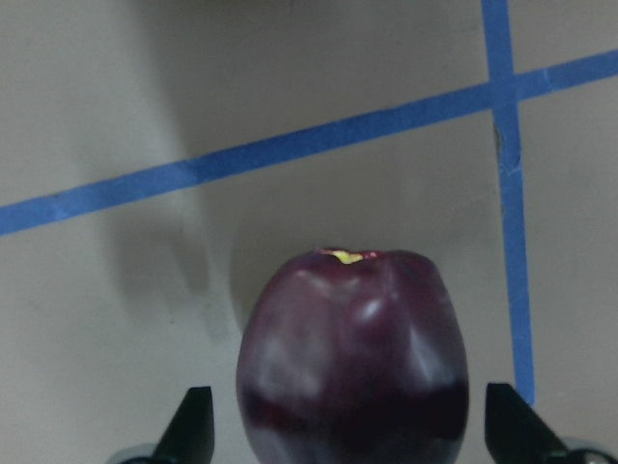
Input: the depth at the dark maroon apple at (x=352, y=349)?
1: 3.9 centimeters
2: 13.9 centimeters
3: 5.9 centimeters
4: 9.1 centimeters
Output: 2
Input: Could you estimate how far point (x=541, y=217) is from the camera?
1: 19.1 centimeters
2: 29.1 centimeters
3: 44.4 centimeters
4: 12.6 centimeters
Output: 1
Input: Which lies at a shorter distance from the camera: point (x=146, y=410) or point (x=203, y=103)?
1: point (x=203, y=103)
2: point (x=146, y=410)
Output: 1
Input: Can you tell how far point (x=541, y=204) is from the camera?
1: 18.9 centimeters
2: 34.5 centimeters
3: 62.9 centimeters
Output: 1
Input: distance from camera to point (x=201, y=274)?
1: 38.0 centimeters
2: 8.0 centimeters
3: 17.5 centimeters
Output: 3
Input: Where along the depth axis is point (x=426, y=158), counting from the camera?
1: 17.5 centimeters
2: 8.8 centimeters
3: 4.4 centimeters
4: 34.8 centimeters
Output: 1
